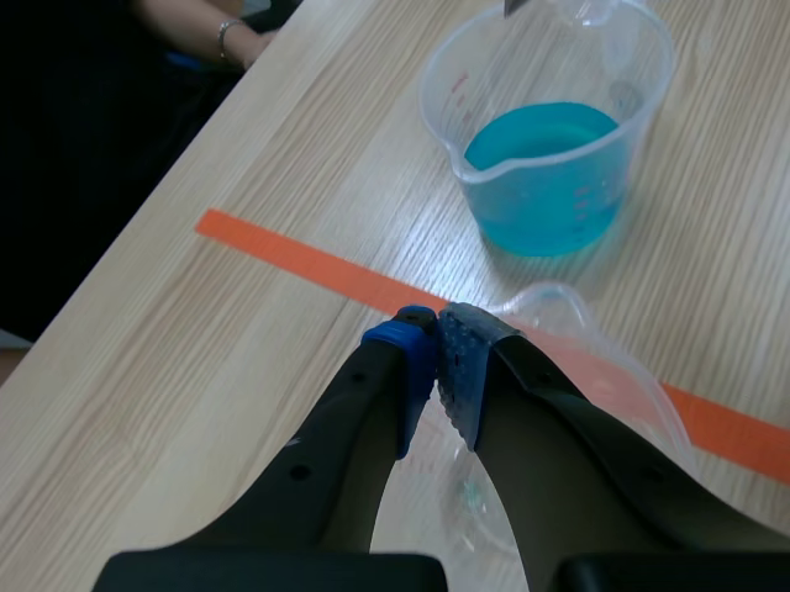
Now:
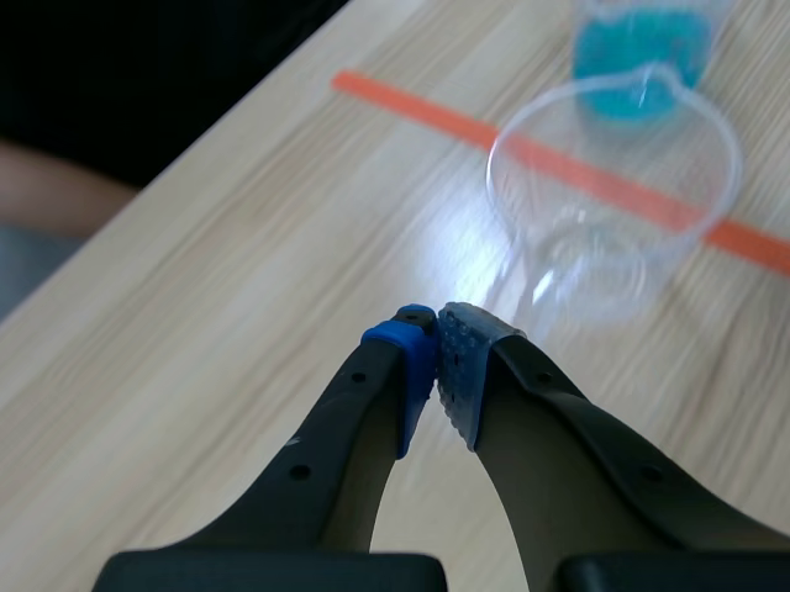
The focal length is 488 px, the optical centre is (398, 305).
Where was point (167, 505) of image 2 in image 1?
out of view
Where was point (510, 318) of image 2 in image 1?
hidden
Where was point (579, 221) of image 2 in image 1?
hidden
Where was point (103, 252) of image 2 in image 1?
out of view
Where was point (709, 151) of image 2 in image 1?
[653, 287]
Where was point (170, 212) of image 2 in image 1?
[20, 432]
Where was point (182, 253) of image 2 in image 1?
[32, 495]
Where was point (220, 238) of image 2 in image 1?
[76, 469]
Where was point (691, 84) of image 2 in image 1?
[615, 203]
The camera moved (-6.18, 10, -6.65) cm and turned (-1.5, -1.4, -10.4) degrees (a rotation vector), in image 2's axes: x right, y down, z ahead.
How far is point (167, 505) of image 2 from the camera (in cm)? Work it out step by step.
In image 1: out of view, so can't triangulate
Depth by eye ≈ 26.1 cm
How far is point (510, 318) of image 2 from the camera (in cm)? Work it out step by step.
In image 1: hidden, so can't triangulate
Depth by eye ≈ 26.5 cm
